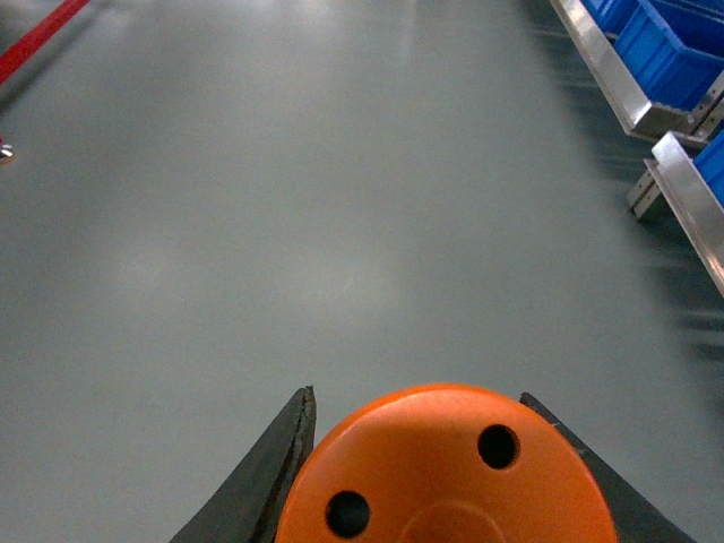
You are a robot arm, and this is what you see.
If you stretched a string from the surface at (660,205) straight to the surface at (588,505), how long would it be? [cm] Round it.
It comes to 179 centimetres.
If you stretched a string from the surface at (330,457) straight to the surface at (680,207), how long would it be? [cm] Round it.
It comes to 143 centimetres.
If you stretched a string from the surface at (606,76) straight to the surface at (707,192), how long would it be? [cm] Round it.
It comes to 66 centimetres.
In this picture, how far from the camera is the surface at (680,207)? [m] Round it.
Somewhere near 1.21 metres.
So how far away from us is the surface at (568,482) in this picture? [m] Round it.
The surface at (568,482) sits about 0.06 metres away.
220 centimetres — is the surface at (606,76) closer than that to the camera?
yep
